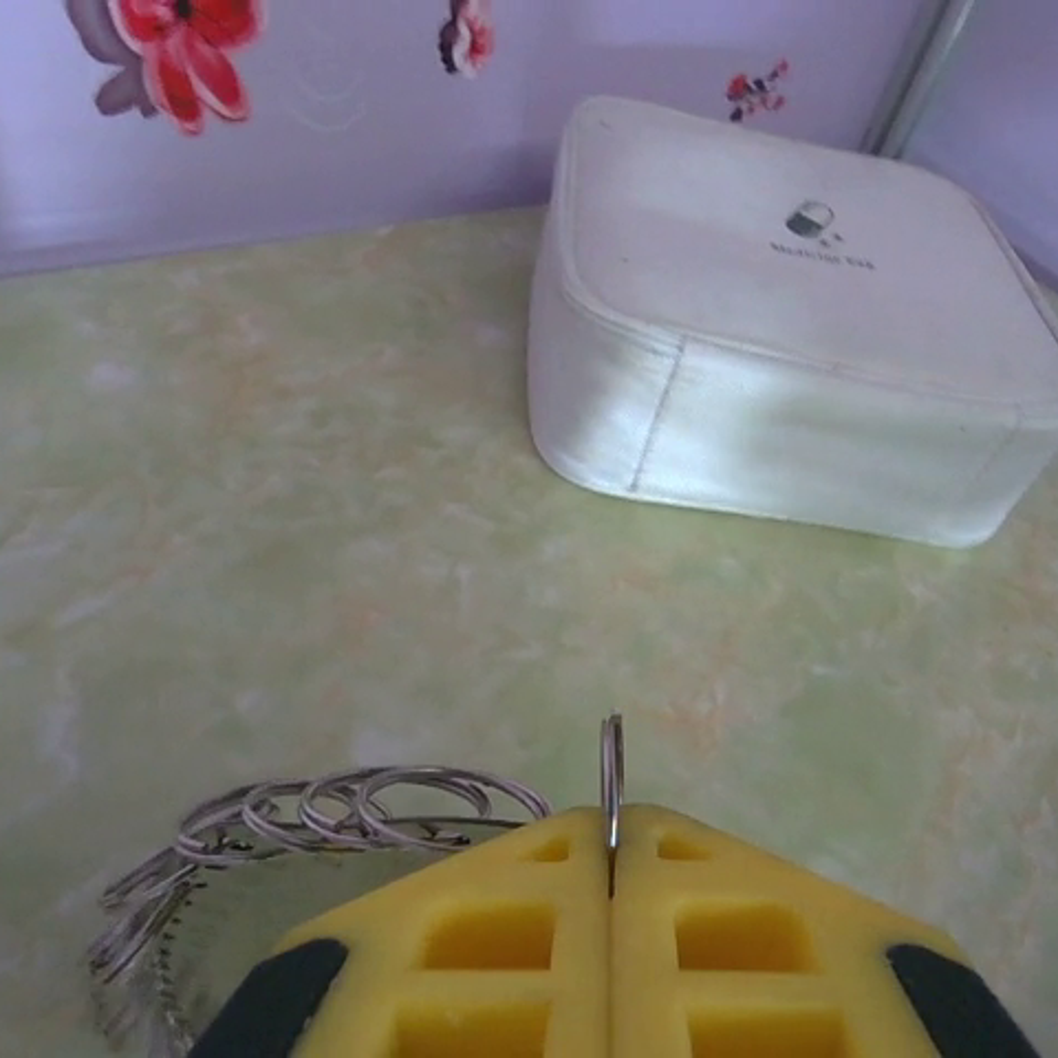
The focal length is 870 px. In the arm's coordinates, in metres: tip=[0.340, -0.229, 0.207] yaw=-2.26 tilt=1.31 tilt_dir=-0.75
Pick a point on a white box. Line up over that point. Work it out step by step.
White box: at (781, 329)
Spot straight below the gripper: below the image
Error right in the image ≈ 0.092 m
Error up in the image ≈ 0.274 m
Image right, in the arm's axes = (cos(yaw), sin(yaw)) = (cos(-2.26), sin(-2.26)) = (-0.636, -0.772)
Image up, in the arm's axes = (-sin(yaw), cos(yaw)) = (0.772, -0.636)
Move = error right · image right + error up · image up = 0.092 · (-0.636, -0.772) + 0.274 · (0.772, -0.636) = (0.153, -0.245) m
Goal = tip + move = (0.340, -0.229) + (0.153, -0.245) = (0.493, -0.474) m
Distance to move = √(0.153² + (-0.245)²) = 0.289 m
Lined up already (within 0.02 m)? 0.289 ≥ 0.02, so no
